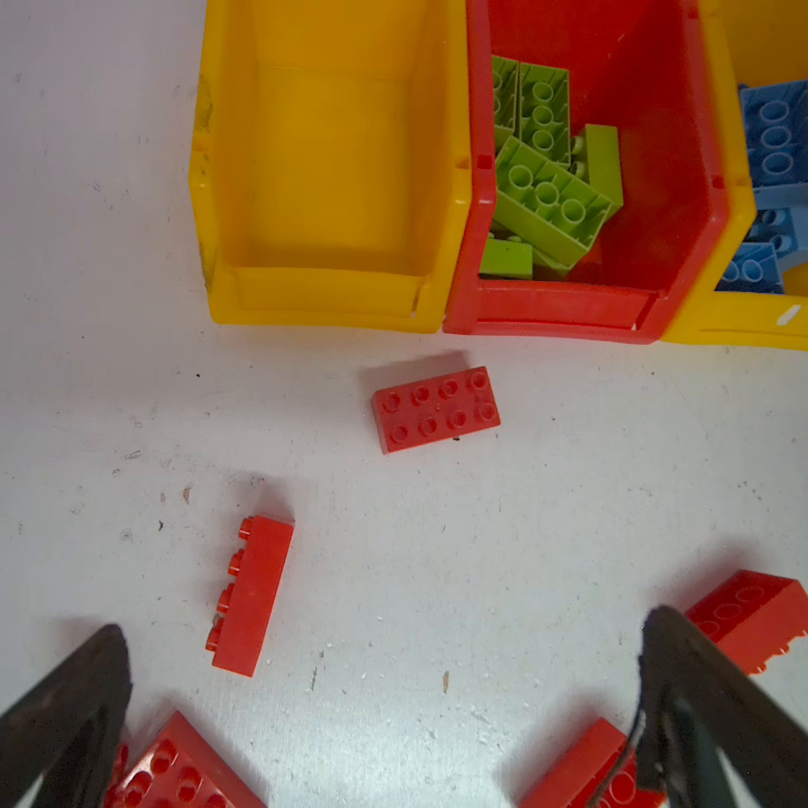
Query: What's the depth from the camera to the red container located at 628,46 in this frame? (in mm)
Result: 261
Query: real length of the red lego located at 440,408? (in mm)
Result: 66
